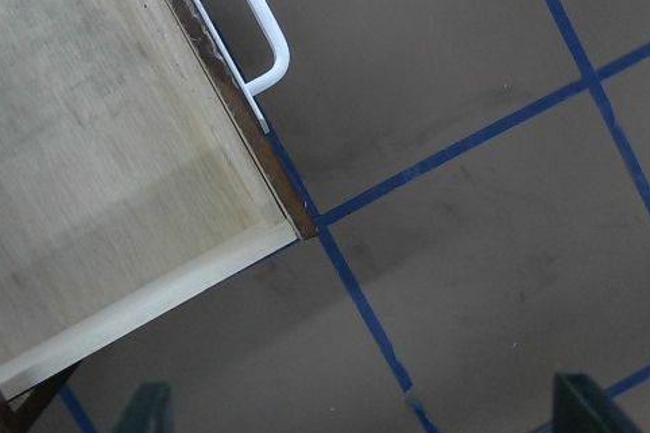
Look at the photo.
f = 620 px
**In this wrist-cam shot, is the white bar handle near column 262, row 82 right of the fingers? Reply YES or NO.**
NO

**How far away along the pointing direction is the white bar handle near column 262, row 82 from the gripper fingertips? (in m) Digits only.**
0.173

